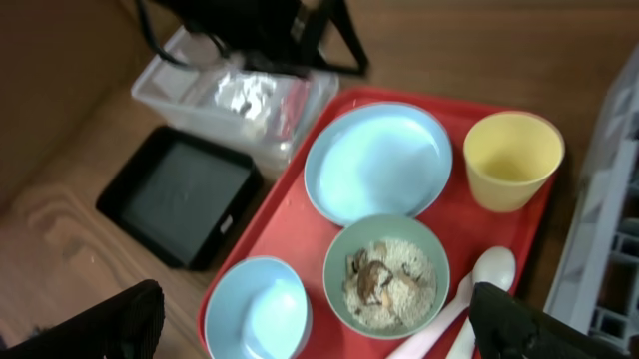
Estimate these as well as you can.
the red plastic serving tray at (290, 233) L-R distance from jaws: left: 1.4in
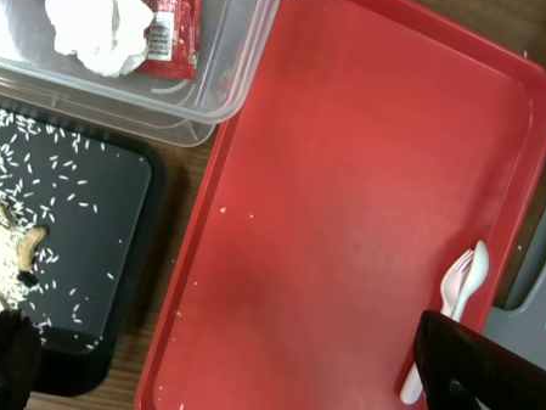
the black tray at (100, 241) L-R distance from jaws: left: 3.8in
